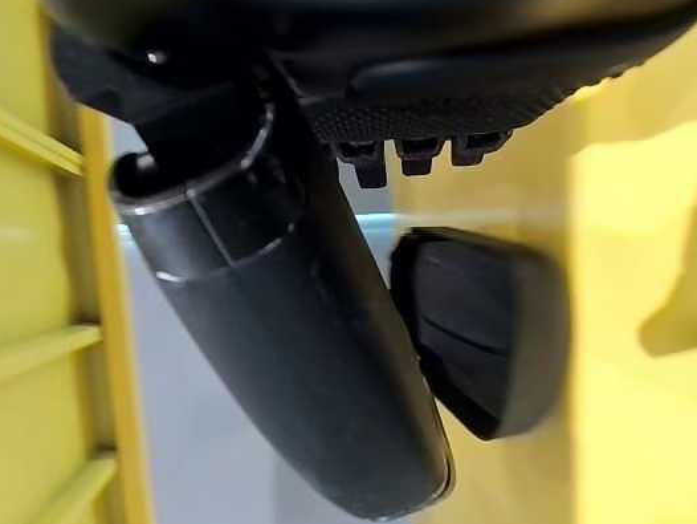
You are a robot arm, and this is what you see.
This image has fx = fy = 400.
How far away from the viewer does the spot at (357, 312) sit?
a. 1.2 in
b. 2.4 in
b

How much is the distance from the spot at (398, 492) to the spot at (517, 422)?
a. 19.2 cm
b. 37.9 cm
a

